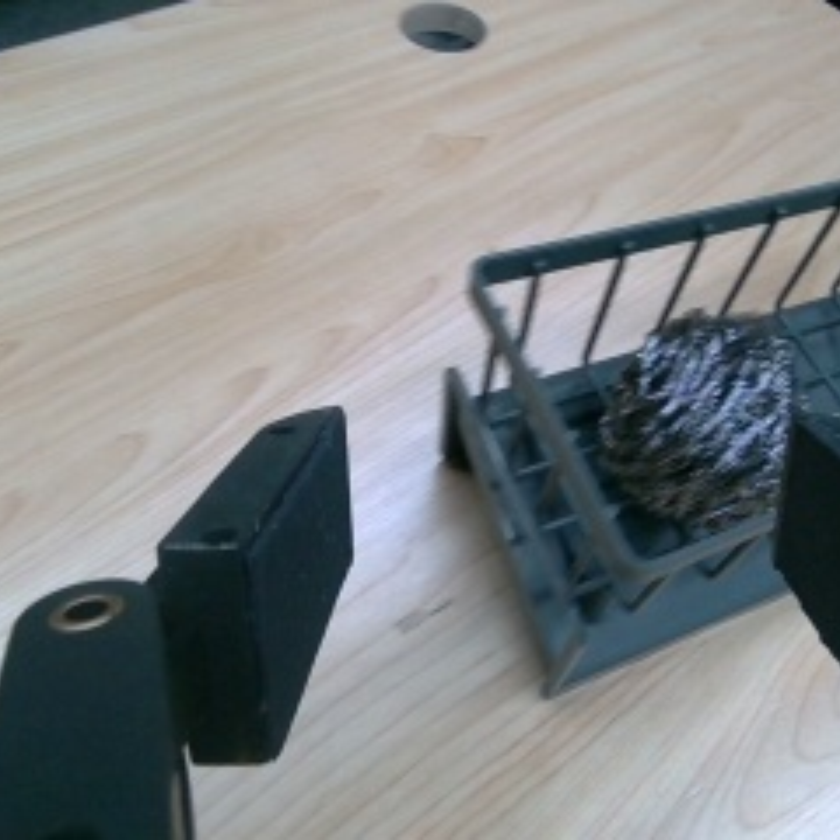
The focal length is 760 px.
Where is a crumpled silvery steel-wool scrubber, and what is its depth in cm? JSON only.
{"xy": [698, 425], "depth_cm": 20.0}
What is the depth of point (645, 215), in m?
0.369
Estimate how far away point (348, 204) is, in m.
0.346
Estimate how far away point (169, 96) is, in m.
0.369
